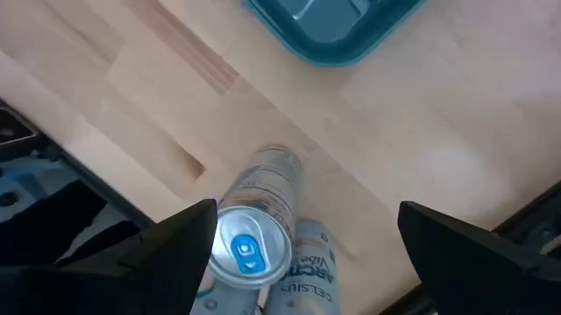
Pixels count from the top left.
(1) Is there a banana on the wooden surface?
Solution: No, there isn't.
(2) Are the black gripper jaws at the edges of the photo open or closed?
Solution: The gripper jaws are open, with a wide gap between them.
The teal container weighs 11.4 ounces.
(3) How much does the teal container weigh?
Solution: The teal container weighs 11.4 ounces.
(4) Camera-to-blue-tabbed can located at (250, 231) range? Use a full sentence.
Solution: In this image, the depth of the blue-tabbed can located at (250, 231) is roughly 14.5 cm.
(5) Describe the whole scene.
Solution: A light wooden surface is seen from above, with drink cans near the bottom, one of them showing a blue tab and another printed with "CELSIUS". A teal tray-like container is partly visible at the top. Black gripper jaws come in from the lower left and lower right.
